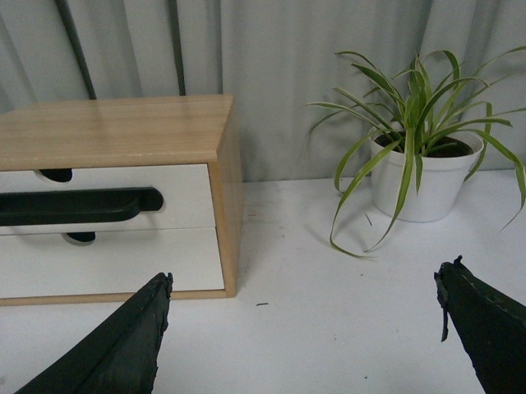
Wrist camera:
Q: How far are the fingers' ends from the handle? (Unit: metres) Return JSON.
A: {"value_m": 0.304}
